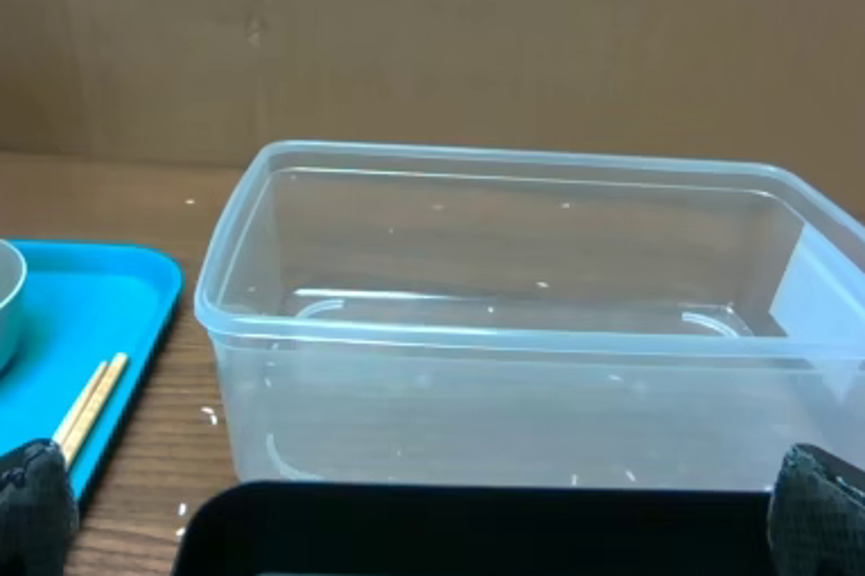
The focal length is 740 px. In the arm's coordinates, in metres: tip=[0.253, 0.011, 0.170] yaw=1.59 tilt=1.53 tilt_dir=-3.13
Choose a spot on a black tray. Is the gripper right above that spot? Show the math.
Black tray: at (448, 498)
Where the gripper would land: below the picture
Error right in the picture ≈ 0.019 m
Error up in the picture ≈ 0.126 m
Picture right, in the arm's axes = (cos(yaw), sin(yaw)) = (cos(1.59), sin(1.59)) = (-0.019, 1.000)
Picture up, in the arm's axes = (-sin(yaw), cos(yaw)) = (-1.000, -0.019)
Move = error right * picture right + error up * picture up = 0.019 * (-0.019, 1.000) + 0.126 * (-1.000, -0.019) = (-0.126, 0.017) m
Target = tip + move = (0.253, 0.011) + (-0.126, 0.017) = (0.127, 0.028) m
Length of the move = sqrt((-0.126)^2 + 0.017^2) = 0.127 m
Lined up (within 0.02 m)? 0.127 >= 0.02, so no
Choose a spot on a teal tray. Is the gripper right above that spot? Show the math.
Teal tray: at (41, 353)
Where the gripper would land: below the picture
Error right in the picture ≈ -0.191 m
Error up in the picture ≈ 0.246 m
Picture right, in the arm's axes = (cos(yaw), sin(yaw)) = (cos(1.59), sin(1.59)) = (-0.019, 1.000)
Picture up, in the arm's axes = (-sin(yaw), cos(yaw)) = (-1.000, -0.019)
Move = error right * picture right + error up * picture up = -0.191 * (-0.019, 1.000) + 0.246 * (-1.000, -0.019) = (-0.242, -0.196) m
Target = tip + move = (0.253, 0.011) + (-0.242, -0.196) = (0.011, -0.185) m
Length of the move = sqrt((-0.242)^2 + (-0.196)^2) = 0.311 m
Lined up (within 0.02 m)? 0.311 >= 0.02, so no
